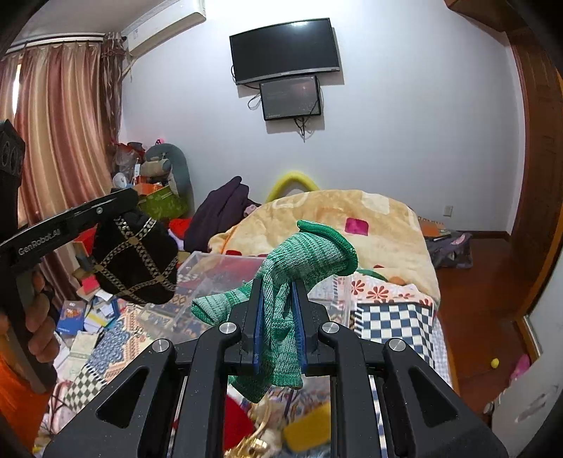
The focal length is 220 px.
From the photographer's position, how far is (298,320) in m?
0.09

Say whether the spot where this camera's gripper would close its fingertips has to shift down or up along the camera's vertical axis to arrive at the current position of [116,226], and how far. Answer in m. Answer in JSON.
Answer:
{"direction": "up", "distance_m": 0.042}

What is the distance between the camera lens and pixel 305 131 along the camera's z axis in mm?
1394

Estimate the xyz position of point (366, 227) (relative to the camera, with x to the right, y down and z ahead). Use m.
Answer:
(0.321, -0.022, 0.717)

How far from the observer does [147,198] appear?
1419 mm

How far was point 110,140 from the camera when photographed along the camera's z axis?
1513 millimetres

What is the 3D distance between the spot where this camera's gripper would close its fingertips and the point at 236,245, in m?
0.65

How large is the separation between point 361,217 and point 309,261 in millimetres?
693

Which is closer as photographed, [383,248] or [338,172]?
[383,248]

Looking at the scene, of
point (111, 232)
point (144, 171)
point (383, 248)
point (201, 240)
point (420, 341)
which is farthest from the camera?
point (144, 171)

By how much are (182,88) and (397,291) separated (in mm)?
1969

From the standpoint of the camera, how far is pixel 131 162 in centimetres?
161.4

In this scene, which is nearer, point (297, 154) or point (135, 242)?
point (135, 242)

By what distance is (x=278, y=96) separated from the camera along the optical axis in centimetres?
124.7

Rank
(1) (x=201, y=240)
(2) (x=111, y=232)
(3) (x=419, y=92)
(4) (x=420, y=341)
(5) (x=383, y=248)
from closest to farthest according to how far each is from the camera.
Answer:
(2) (x=111, y=232)
(4) (x=420, y=341)
(5) (x=383, y=248)
(1) (x=201, y=240)
(3) (x=419, y=92)

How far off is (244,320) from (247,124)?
1630 mm

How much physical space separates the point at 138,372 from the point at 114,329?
0.39 metres

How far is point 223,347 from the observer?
68mm

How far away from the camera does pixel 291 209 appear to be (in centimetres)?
84.7

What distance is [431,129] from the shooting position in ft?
3.64

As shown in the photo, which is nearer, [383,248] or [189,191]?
[383,248]

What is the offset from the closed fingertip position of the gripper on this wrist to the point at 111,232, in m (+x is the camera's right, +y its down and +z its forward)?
(-0.131, -0.037, 0.009)

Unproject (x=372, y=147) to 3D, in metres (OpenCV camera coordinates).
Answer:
(0.675, -0.596, 1.322)

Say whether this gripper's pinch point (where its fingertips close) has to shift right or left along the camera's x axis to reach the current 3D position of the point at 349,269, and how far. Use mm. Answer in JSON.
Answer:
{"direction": "right", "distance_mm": 48}

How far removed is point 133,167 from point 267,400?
2.08 meters

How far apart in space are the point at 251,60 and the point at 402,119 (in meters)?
1.12

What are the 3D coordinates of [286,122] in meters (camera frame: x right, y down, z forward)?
(0.078, -0.781, 1.396)
